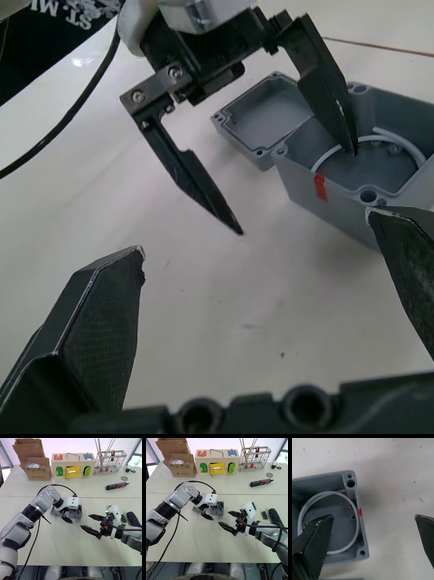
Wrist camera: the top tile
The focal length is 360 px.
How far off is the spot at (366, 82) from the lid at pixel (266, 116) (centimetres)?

It's about 8.1 cm.

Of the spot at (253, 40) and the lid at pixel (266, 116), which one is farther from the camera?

The lid at pixel (266, 116) is more distant.

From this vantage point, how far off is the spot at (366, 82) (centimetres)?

Depth: 26.8 cm.

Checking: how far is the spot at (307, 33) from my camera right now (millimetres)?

The depth is 173 mm.

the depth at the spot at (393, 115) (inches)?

That's 7.7 in.

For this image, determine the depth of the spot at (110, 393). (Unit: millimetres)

The spot at (110, 393) sits about 74 mm away.

